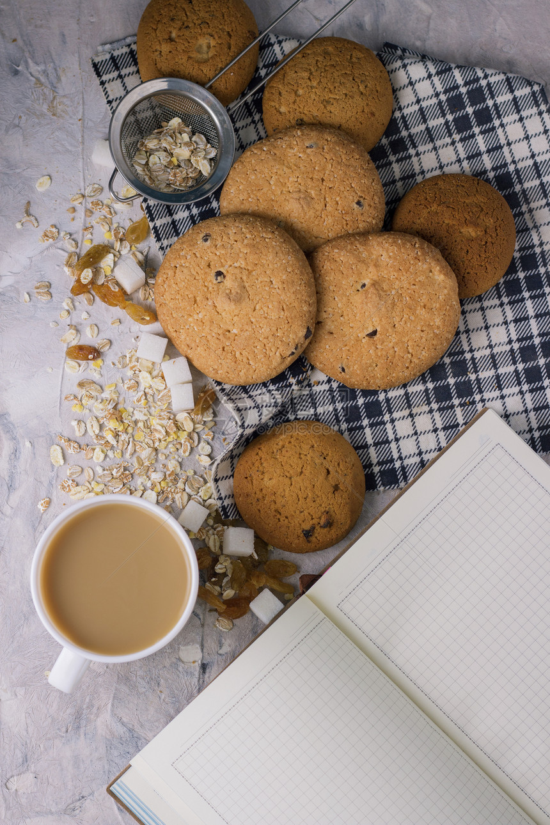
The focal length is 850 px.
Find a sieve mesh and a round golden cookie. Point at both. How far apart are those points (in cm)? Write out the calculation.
Sieve mesh: at (163, 110), depth ≈ 49.3 cm
Round golden cookie: at (236, 298), depth ≈ 45.6 cm
Offset across the image ≈ 12.1 cm
Depth offset = 49.3 - 45.6 = 3.7 cm
Distance = √(offset across the image² + depth offset²) = √(12.1² + 3.7²) = 12.7 cm
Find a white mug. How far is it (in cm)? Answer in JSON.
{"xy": [71, 652], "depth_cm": 43.7}
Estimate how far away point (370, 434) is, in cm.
51.6
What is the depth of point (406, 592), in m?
0.465
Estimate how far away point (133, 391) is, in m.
0.507
